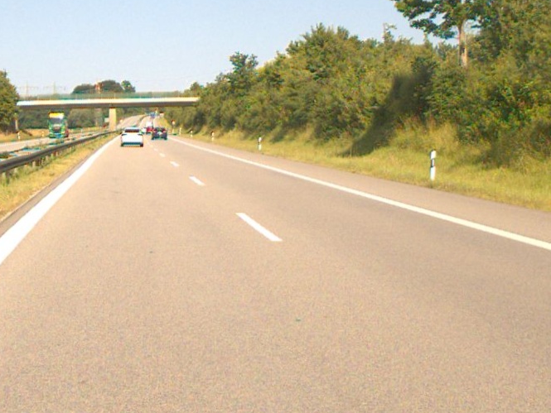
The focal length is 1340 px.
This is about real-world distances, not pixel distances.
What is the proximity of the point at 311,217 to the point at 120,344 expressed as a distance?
13800 mm

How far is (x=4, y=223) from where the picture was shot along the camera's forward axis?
20.7 meters

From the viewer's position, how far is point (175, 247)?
674 inches

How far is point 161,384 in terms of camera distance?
26.8 feet

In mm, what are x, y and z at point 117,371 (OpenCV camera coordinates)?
(-994, 986, 8415)

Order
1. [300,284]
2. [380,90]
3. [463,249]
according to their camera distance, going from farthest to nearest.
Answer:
[380,90], [463,249], [300,284]

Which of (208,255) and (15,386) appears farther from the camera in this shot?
(208,255)

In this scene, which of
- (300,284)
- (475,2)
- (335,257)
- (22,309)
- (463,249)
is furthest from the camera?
(475,2)

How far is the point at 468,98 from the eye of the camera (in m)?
52.4

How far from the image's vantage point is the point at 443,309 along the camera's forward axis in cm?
1172

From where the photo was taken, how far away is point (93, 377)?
818 centimetres

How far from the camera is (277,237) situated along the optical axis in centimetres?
1880

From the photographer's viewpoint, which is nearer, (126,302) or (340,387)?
(340,387)

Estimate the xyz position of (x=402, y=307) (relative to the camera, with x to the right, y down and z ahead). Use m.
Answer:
(1.08, 0.83, 11.75)

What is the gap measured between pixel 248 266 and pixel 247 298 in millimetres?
2632

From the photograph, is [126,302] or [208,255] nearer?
[126,302]

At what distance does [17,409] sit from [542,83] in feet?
131

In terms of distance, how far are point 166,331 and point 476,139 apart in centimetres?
4017

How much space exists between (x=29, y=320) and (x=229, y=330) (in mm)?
1616

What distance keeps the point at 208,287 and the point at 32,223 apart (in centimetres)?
836

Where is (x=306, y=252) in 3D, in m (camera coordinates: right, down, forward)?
(0.37, 0.53, 16.66)

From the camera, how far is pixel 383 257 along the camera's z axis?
16.2m

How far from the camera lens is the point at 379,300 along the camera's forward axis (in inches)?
479
